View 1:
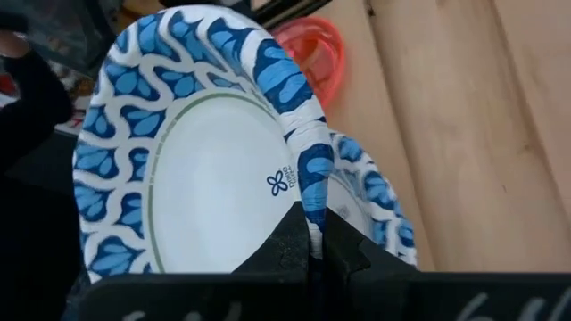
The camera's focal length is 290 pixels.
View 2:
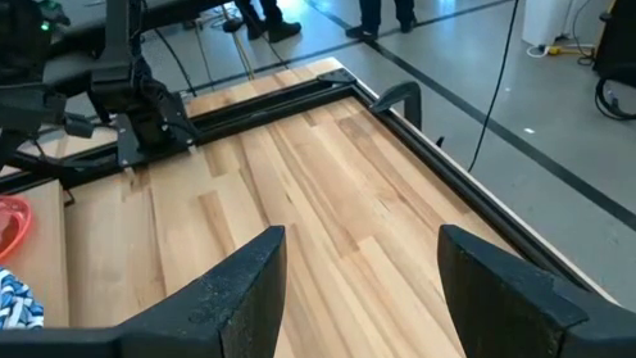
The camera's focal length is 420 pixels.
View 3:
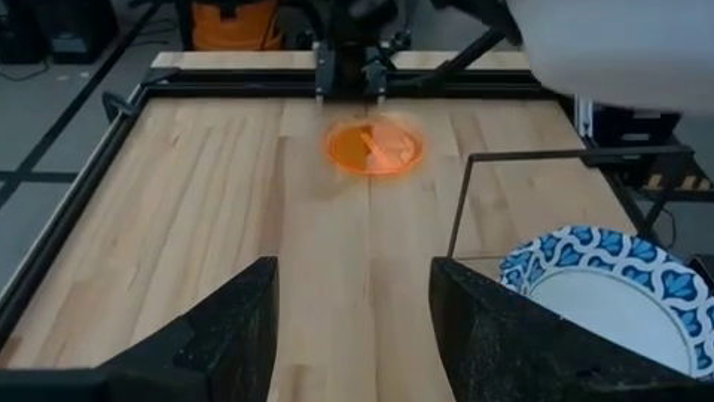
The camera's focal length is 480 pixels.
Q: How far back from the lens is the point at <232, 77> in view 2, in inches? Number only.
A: 109.0
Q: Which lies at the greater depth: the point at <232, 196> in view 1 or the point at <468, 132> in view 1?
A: point at <468, 132> in view 1
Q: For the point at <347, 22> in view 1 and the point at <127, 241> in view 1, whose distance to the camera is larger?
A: point at <347, 22> in view 1
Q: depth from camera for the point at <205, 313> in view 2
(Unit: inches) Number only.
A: 2.4
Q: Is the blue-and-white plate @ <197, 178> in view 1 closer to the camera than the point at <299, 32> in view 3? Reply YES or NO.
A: YES.
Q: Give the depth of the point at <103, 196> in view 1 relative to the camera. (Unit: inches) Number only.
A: 6.4
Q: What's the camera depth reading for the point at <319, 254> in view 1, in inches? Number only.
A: 3.2
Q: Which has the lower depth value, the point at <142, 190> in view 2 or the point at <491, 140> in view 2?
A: point at <142, 190> in view 2
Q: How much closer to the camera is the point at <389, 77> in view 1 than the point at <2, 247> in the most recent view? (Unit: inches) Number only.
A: 53.0
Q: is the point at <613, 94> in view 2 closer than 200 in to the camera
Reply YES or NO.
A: YES.
